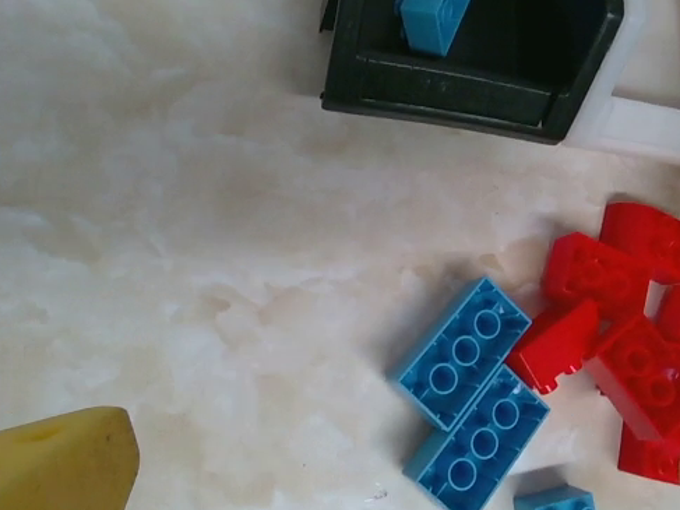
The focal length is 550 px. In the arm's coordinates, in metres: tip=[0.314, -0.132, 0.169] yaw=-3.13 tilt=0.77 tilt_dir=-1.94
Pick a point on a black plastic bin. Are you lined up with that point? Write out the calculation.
Black plastic bin: at (457, 94)
Where the gripper would land if lowered straight down: (285, 401)
Error right in the image ~ 0.063 m
Error up in the image ~ 0.135 m
Image right, in the arm's axes = (cos(yaw), sin(yaw)) = (cos(-3.13), sin(-3.13)) = (-1.000, -0.012)
Image up, in the arm's axes = (-sin(yaw), cos(yaw)) = (0.012, -1.000)
Move = error right * image right + error up * image up = 0.063 * (-1.000, -0.012) + 0.135 * (0.012, -1.000) = (-0.061, -0.136) m
New position = tip + move = (0.314, -0.132) + (-0.061, -0.136) = (0.253, -0.268) m
Distance to move = sqrt((-0.061)**2 + (-0.136)**2) = 0.149 m
Lined up (within 0.02 m)? 0.149 >= 0.02, so no
